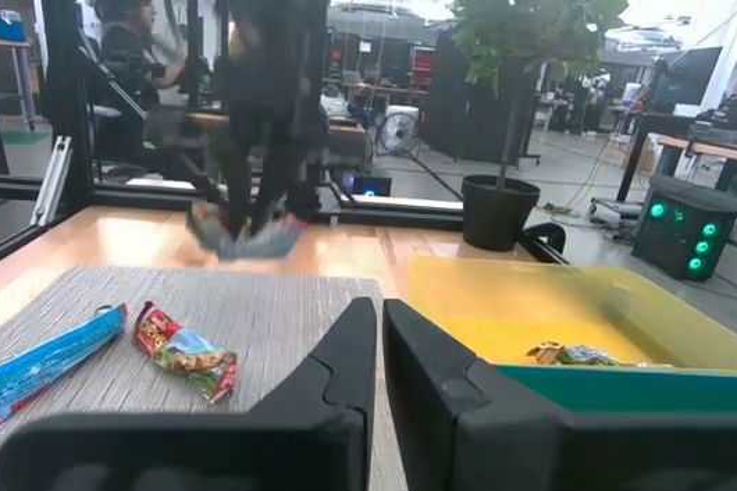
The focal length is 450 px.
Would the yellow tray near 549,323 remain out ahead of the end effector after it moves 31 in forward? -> Nope
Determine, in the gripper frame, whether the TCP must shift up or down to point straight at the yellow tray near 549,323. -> Down.
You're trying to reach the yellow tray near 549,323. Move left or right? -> Right.
